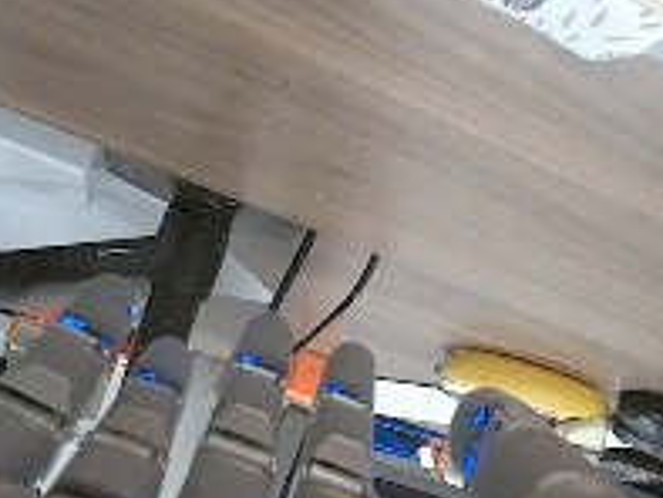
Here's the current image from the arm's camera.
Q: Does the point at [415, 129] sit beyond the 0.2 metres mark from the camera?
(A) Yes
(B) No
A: (A)
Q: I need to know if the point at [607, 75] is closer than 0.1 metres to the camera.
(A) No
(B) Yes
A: (A)
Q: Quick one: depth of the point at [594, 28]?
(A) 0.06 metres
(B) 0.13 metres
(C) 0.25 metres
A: (C)
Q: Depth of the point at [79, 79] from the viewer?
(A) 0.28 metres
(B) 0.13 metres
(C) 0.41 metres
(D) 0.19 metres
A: (C)
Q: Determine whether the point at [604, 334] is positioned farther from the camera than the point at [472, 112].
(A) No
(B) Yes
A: (B)
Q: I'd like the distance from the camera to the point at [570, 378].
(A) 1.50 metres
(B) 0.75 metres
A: (B)
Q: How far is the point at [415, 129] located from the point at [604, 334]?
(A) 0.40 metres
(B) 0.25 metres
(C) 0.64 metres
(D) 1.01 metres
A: (B)
